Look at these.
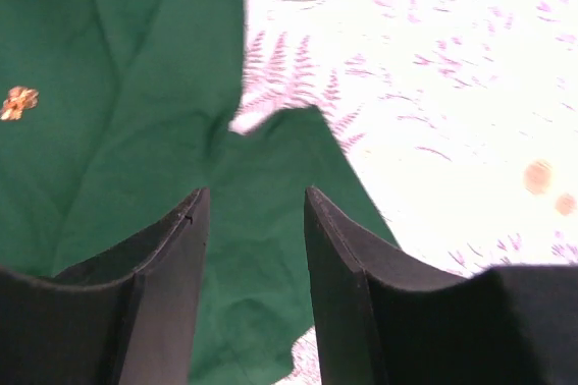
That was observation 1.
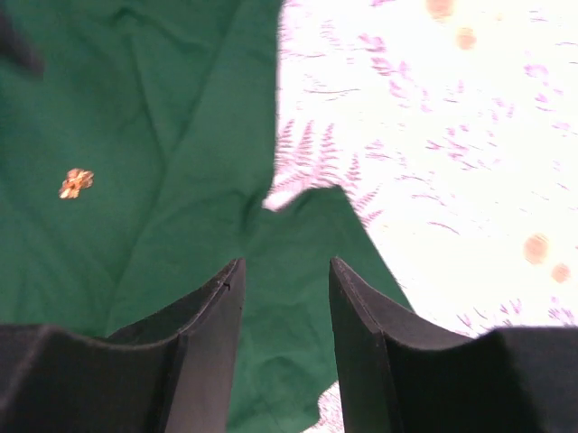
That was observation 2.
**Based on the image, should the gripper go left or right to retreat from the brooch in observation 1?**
Right

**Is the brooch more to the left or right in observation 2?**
Left

